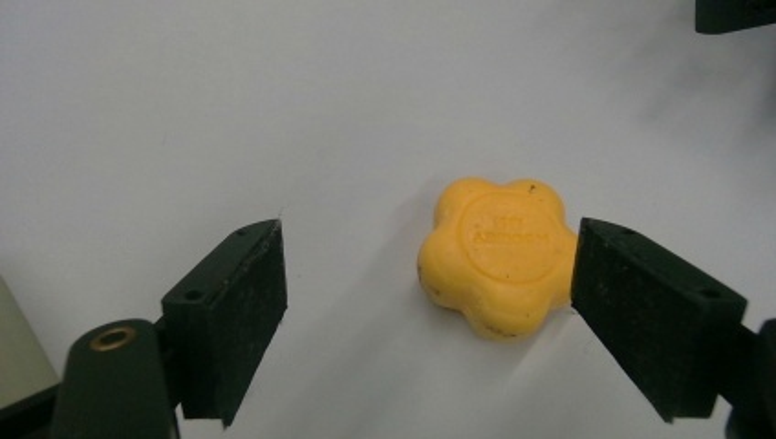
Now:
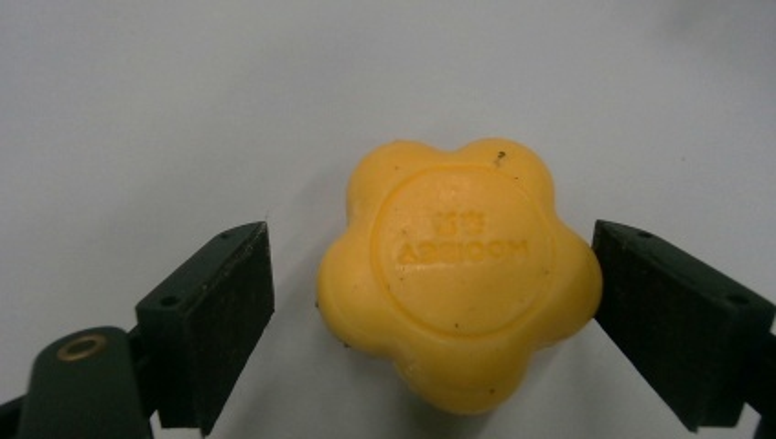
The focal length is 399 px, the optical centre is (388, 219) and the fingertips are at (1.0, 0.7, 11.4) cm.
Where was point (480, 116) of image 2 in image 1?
[516, 168]
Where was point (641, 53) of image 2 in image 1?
[628, 129]
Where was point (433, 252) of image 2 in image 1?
[493, 237]
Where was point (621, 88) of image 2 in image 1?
[613, 152]
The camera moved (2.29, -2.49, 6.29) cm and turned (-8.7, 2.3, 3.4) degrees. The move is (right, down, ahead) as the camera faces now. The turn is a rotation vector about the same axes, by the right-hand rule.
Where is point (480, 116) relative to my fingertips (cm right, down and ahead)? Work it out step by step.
Same point in image 1: (516, 168)
Lens distortion: small
Corrected for the turn = (516, 168) rotated by (8.7, -2.3, -3.4) degrees = (497, 98)
Disparity in y = 98 - 116 = -18 px
Pixels from centre = 98 - 219 = -121 px
Depth = (focal length * move down - pixels from centre * move ahead) / disparity = (399 * (-2.49) - (-121) * 6.29) / (-18) = (-993.51 - (-761.09)) / (-18) = -232.42 / (-18) = 12.9 cm
Right of the camera = (x - centre x) * depth / focal length = (480 - 388) * 12.9 / 399 = 3.0 cm
Down from the camera = (y - centre y) * depth / focal length = (116 - 219) * 12.9 / 399 = -3.3 cm
From the fingertips = (right, down, depth) - fingertips = (3.0, -3.3, 12.9) - (1.0, 0.7, 11.4) = (2.0, -4.0, 1.5) cm
If I closed now, would that point be between the fingertips? no
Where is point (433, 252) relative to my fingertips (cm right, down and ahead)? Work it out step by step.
Same point in image 1: (493, 237)
Lens distortion: small
Corrected for the turn = (493, 237) rotated by (8.7, -2.3, -3.4) degrees = (476, 171)
Disparity in y = 171 - 252 = -81 px
Pixels from centre = 171 - 219 = -48 px
Depth = (focal length * move down - pixels from centre * move ahead) / disparity = (399 * (-2.49) - (-48) * 6.29) / (-81) = (-993.51 - (-301.92)) / (-81) = -691.59 / (-81) = 8.5 cm
Right of the camera = (x - centre x) * depth / focal length = (433 - 388) * 8.5 / 399 = 1.0 cm
Down from the camera = (y - centre y) * depth / focal length = (252 - 219) * 8.5 / 399 = 0.7 cm
From the fingertips = (right, down, depth) - fingertips = (1.0, 0.7, 8.5) - (1.0, 0.7, 11.4) = (0.0, 0.0, -2.9) cm
If I closed now, would that point be between the fingertips? maybe
